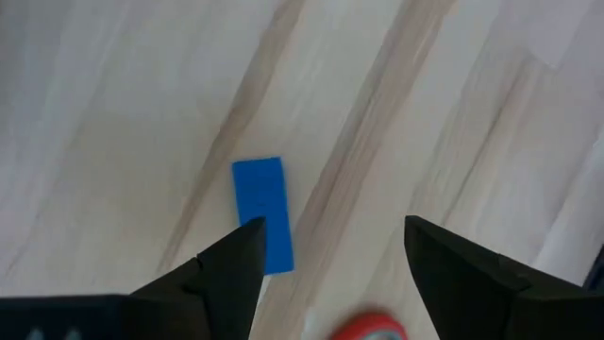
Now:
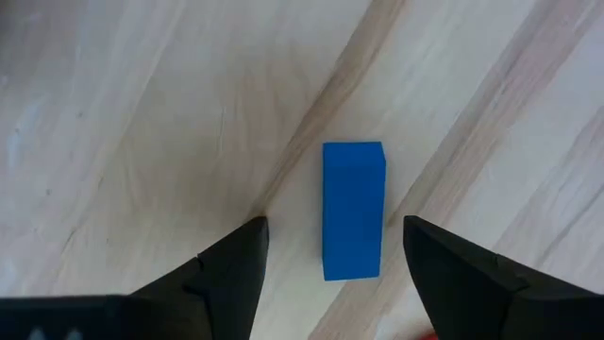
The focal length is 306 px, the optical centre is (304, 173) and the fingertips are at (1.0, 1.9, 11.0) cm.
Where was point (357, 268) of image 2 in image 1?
[274, 263]
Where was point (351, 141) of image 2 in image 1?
[255, 158]
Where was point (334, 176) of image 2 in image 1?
[243, 186]
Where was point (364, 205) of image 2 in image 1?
[273, 208]
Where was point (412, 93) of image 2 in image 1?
[302, 112]
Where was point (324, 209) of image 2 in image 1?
[241, 215]
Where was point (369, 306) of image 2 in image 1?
[295, 298]
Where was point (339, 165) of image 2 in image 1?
[247, 179]
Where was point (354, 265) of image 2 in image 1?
[274, 262]
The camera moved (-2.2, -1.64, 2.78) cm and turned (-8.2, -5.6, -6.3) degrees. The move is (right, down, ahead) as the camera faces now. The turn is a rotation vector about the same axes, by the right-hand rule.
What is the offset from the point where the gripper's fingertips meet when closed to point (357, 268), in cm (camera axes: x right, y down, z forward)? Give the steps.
Same point in image 1: (274, 263)
Lens distortion: small
Without the rotation = (274, 263) rotated by (8.2, 5.6, 6.3) degrees = (297, 215)
Disparity in x = 297 - 357 = -60 px
Pixels from centre = 297 - 304 = -7 px
Depth = (focal length * move right - pixels from centre * move ahead) / disparity = (306 * (-2.2) - (-7) * 2.78) / (-60) = (-673.2 - (-19.46)) / (-60) = -653.74 / (-60) = 10.9 cm
Right of the camera = (x - centre x) * depth / focal length = (357 - 304) * 10.9 / 306 = 1.9 cm
Down from the camera = (y - centre y) * depth / focal length = (268 - 173) * 10.9 / 306 = 3.4 cm
Offset = (right, down, depth) - fingertips = (1.9, 3.4, 10.9) - (1.0, 1.9, 11.0) = (0.9, 1.5, -0.1) cm
Would closing now pinch that exact spot? maybe
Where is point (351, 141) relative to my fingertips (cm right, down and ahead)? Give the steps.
Same point in image 1: (255, 158)
Lens distortion: small
Without the rotation = (255, 158) rotated by (8.2, 5.6, 6.3) degrees = (289, 110)
Disparity in x = 289 - 351 = -62 px
Pixels from centre = 289 - 304 = -15 px
Depth = (focal length * move right - pixels from centre * move ahead) / disparity = (306 * (-2.2) - (-15) * 2.78) / (-62) = (-673.2 - (-41.7)) / (-62) = -631.5 / (-62) = 10.2 cm
Right of the camera = (x - centre x) * depth / focal length = (351 - 304) * 10.2 / 306 = 1.6 cm
Down from the camera = (y - centre y) * depth / focal length = (141 - 173) * 10.2 / 306 = -1.1 cm
Offset = (right, down, depth) - fingertips = (1.6, -1.1, 10.2) - (1.0, 1.9, 11.0) = (0.6, -3.0, -0.8) cm
Would closing now pinch that exact spot? no
